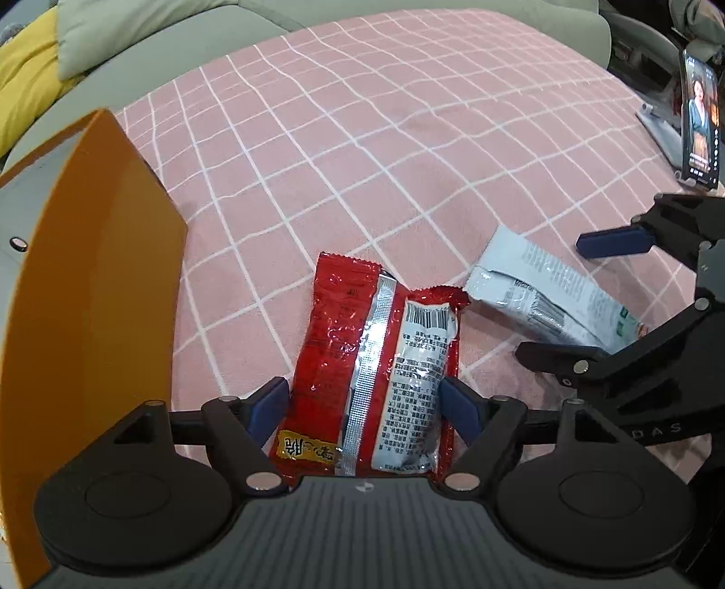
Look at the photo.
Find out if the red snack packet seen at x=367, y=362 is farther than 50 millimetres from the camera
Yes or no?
yes

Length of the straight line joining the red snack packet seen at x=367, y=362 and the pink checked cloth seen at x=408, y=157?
165 millimetres

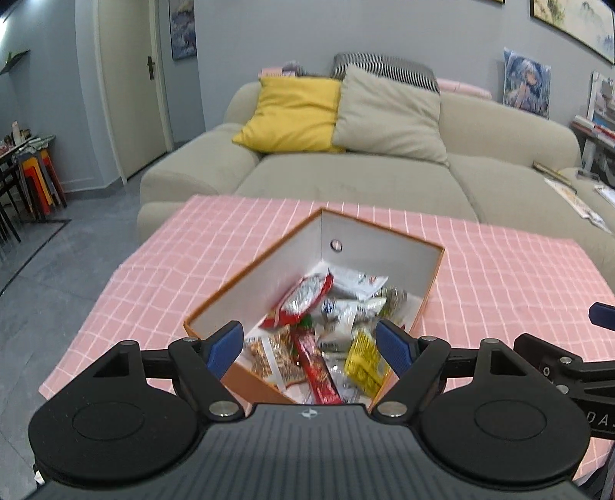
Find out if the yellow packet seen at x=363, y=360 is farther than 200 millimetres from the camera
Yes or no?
yes

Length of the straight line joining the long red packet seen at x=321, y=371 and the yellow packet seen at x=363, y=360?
54 millimetres

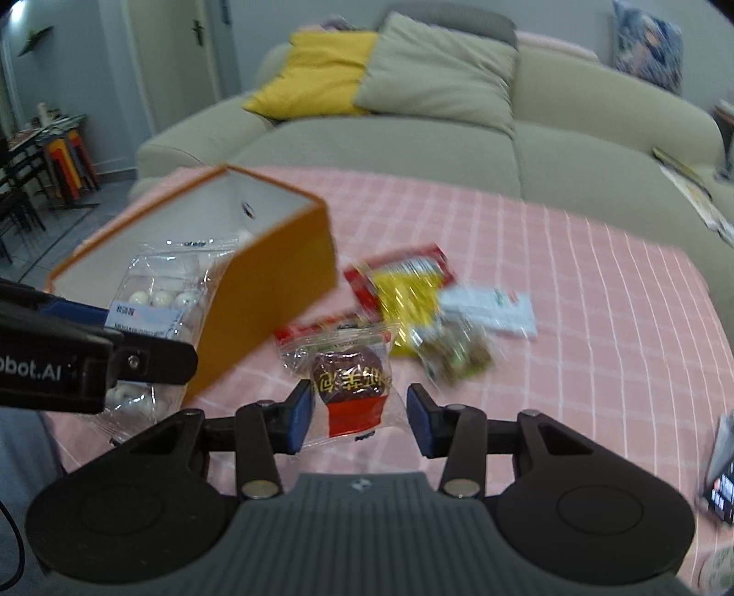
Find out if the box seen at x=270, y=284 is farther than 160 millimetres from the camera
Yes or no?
yes

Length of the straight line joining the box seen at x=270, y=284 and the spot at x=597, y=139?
1092 millimetres

